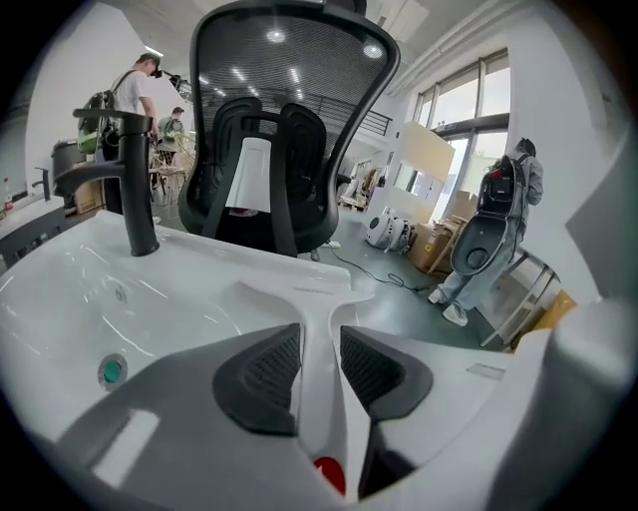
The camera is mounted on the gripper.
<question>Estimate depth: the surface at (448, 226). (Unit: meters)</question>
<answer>1.44 m.</answer>
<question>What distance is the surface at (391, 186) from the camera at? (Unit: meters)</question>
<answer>2.08 m.</answer>
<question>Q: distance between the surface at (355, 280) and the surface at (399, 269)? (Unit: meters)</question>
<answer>0.68 m.</answer>
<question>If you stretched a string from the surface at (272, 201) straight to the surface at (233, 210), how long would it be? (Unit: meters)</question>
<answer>0.10 m.</answer>
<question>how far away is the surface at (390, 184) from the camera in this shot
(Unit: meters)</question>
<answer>2.11 m.</answer>
